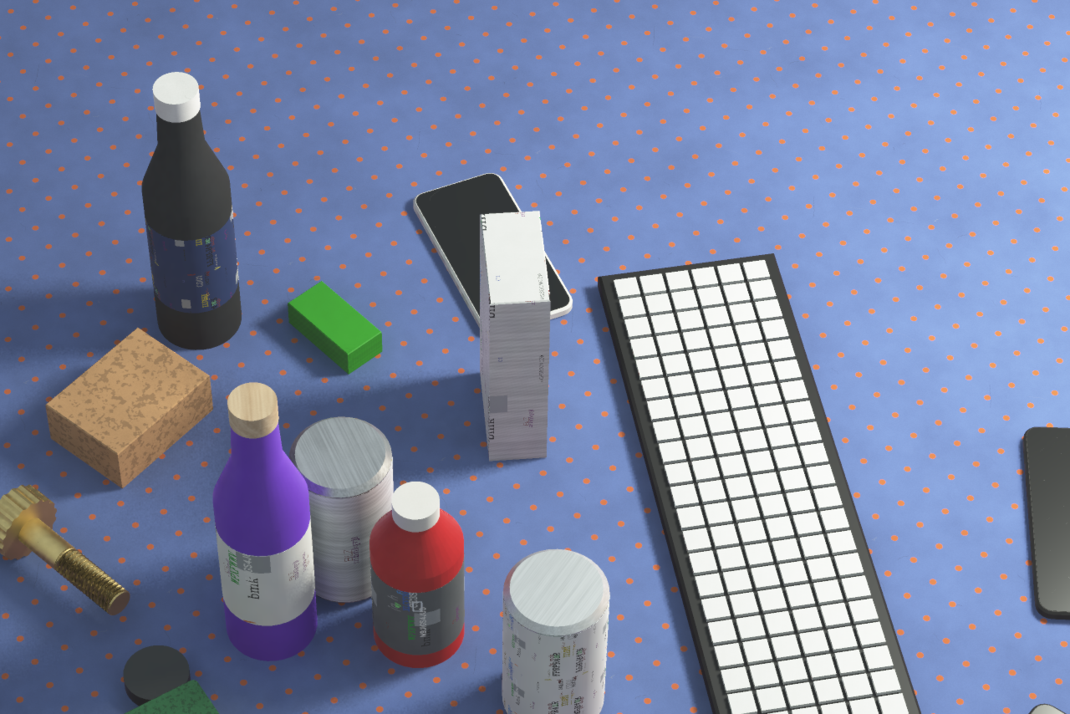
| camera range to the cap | 2.0 m |
